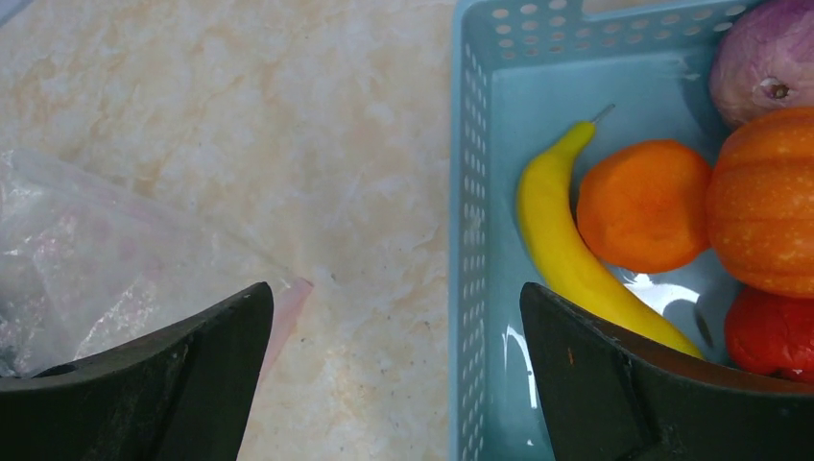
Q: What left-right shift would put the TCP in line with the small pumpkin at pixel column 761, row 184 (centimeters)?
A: 14.6 cm to the right
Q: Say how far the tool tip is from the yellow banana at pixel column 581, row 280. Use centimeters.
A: about 13.6 cm
